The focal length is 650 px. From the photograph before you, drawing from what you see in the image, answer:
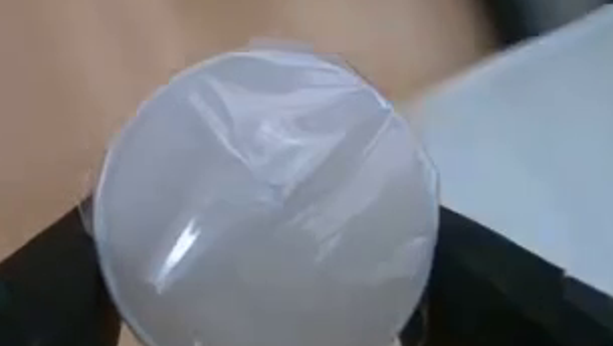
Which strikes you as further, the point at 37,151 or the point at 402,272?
the point at 37,151

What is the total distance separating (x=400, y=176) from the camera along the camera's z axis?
0.293ft

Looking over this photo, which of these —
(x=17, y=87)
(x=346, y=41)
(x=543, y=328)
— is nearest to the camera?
(x=543, y=328)

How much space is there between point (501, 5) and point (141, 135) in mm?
296

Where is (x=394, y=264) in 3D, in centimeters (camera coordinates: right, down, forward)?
(1.1, 1.1, 8.8)

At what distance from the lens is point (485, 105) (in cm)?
25.3

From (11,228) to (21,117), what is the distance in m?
0.041

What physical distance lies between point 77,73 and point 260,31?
8.2cm

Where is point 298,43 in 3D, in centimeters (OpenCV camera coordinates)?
(-0.4, -5.7, 28.8)

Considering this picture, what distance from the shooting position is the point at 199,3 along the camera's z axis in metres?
0.266

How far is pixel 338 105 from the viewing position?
0.090 meters

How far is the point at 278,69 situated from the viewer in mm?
91

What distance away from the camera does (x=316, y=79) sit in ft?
0.301

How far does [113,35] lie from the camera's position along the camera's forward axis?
24.6 centimetres

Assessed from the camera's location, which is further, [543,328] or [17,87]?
[17,87]

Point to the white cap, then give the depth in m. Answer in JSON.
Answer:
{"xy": [268, 224], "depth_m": 0.083}

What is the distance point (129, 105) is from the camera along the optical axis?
247mm
